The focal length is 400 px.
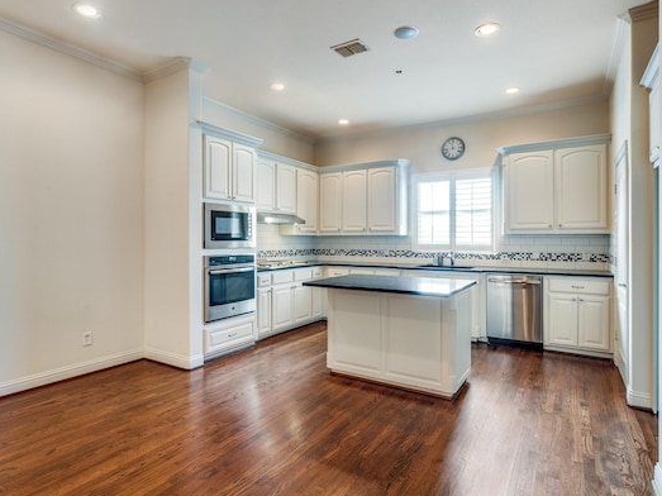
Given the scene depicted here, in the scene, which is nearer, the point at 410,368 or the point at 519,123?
the point at 410,368

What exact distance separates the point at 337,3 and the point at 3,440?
3737 mm

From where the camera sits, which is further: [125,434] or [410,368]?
[410,368]

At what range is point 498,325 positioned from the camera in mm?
4913

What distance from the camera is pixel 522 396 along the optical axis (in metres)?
3.29

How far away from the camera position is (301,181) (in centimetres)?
615

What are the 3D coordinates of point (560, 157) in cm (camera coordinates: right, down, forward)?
(269, -106, 471)

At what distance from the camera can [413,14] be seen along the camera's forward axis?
3.08 metres

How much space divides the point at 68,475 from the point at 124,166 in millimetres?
2923

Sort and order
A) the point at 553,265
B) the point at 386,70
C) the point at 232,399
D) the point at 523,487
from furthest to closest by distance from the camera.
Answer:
the point at 553,265 → the point at 386,70 → the point at 232,399 → the point at 523,487

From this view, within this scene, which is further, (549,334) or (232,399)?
(549,334)

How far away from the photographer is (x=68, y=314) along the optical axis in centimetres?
367

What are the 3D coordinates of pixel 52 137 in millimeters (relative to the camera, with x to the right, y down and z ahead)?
(-2486, -989, 3540)

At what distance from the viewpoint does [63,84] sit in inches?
142

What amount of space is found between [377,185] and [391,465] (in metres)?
4.36

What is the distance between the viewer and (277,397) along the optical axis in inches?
128

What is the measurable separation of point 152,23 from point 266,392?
317cm

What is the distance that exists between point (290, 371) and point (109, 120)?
308 centimetres

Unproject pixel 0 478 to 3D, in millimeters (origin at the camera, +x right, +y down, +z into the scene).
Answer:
(-1776, 1241, 2148)

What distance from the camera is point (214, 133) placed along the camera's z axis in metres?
4.22

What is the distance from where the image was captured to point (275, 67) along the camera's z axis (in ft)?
13.3

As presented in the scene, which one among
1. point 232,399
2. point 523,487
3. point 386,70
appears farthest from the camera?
point 386,70

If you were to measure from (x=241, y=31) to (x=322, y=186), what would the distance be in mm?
3382
